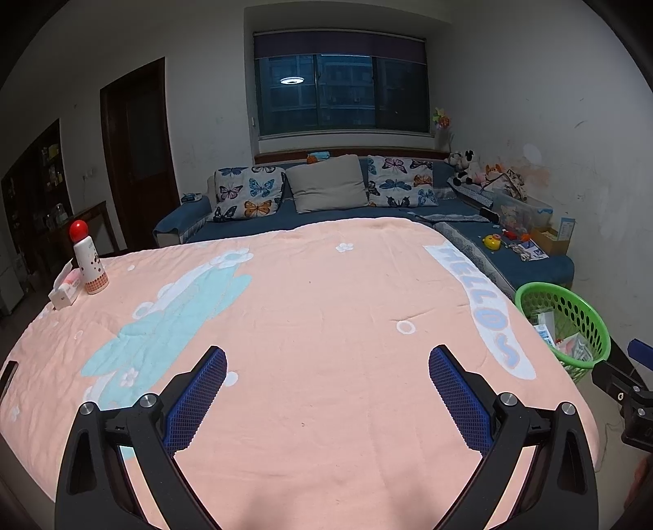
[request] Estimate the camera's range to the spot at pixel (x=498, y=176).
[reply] 5.1 feet
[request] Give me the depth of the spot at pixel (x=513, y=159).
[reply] 4.7 feet
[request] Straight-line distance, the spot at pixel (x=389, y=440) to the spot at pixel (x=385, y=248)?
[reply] 1.3 feet
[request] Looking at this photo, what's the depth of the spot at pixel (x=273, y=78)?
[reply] 7.0 feet
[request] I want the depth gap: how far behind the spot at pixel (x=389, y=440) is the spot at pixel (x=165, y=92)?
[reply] 4.2 feet
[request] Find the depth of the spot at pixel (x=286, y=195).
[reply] 6.6 feet
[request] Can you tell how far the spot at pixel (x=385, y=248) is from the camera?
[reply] 1.7 feet
